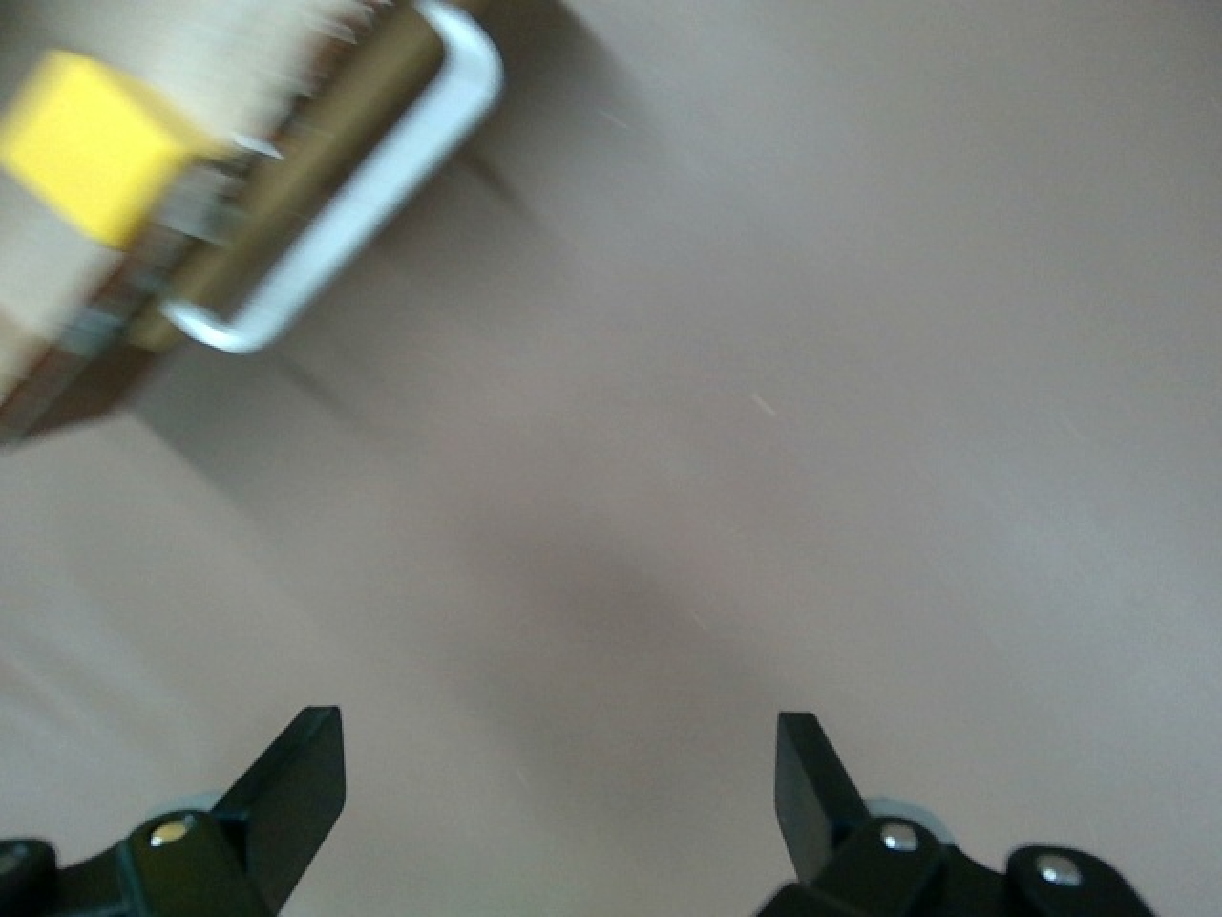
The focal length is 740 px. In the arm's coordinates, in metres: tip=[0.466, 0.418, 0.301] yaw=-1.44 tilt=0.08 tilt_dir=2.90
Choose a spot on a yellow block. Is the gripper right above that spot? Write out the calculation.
Yellow block: at (90, 138)
Spot straight below the gripper: (608, 463)
Offset right in the image ~ -0.186 m
Offset up in the image ~ 0.158 m
Image right, in the arm's axes = (cos(yaw), sin(yaw)) = (cos(-1.44), sin(-1.44)) = (0.130, -0.991)
Image up, in the arm's axes = (-sin(yaw), cos(yaw)) = (0.991, 0.130)
Move = offset right * image right + offset up * image up = -0.186 * (0.130, -0.991) + 0.158 * (0.991, 0.130) = (0.132, 0.205) m
Goal = tip + move = (0.466, 0.418) + (0.132, 0.205) = (0.598, 0.623) m
Length of the move = sqrt(0.132**2 + 0.205**2) = 0.244 m
Lined up (within 0.02 m)? 0.244 >= 0.02, so no
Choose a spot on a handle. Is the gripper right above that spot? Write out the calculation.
Handle: at (464, 86)
Spot straight below the gripper: (608, 463)
Offset right in the image ~ -0.049 m
Offset up in the image ~ 0.179 m
Image right, in the arm's axes = (cos(yaw), sin(yaw)) = (cos(-1.44), sin(-1.44)) = (0.130, -0.991)
Image up, in the arm's axes = (-sin(yaw), cos(yaw)) = (0.991, 0.130)
Move = offset right * image right + offset up * image up = -0.049 * (0.130, -0.991) + 0.179 * (0.991, 0.130) = (0.171, 0.072) m
Goal = tip + move = (0.466, 0.418) + (0.171, 0.072) = (0.637, 0.490) m
Length of the move = sqrt(0.171**2 + 0.072**2) = 0.186 m
Lined up (within 0.02 m)? 0.186 >= 0.02, so no
